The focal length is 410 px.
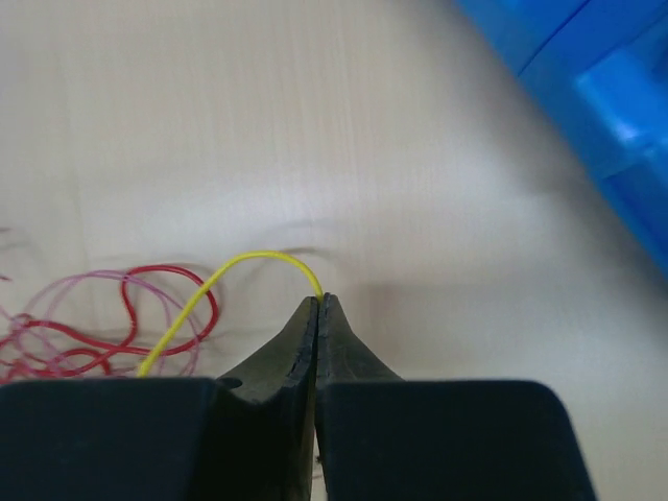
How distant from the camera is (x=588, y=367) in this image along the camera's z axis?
0.17m

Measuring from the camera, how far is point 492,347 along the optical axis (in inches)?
6.76

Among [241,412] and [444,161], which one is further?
[444,161]

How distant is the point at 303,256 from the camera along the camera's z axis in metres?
0.18

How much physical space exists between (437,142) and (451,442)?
0.15 meters

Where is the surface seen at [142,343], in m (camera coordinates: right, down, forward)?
(-0.092, 0.043, 0.195)

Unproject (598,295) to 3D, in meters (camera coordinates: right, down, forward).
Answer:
(0.105, 0.017, 0.164)

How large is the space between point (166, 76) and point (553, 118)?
15.7cm

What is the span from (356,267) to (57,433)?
0.487ft

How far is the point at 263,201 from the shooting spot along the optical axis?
7.08 inches

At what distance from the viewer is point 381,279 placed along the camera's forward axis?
17.6cm

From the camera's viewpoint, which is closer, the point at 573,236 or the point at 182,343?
the point at 573,236

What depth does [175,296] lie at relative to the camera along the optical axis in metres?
0.19

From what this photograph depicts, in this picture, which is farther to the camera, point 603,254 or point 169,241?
point 169,241

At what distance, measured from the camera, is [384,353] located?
179 millimetres

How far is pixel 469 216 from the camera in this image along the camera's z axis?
0.17 m

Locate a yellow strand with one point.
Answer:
(251, 255)

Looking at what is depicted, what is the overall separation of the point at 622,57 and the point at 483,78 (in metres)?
0.06
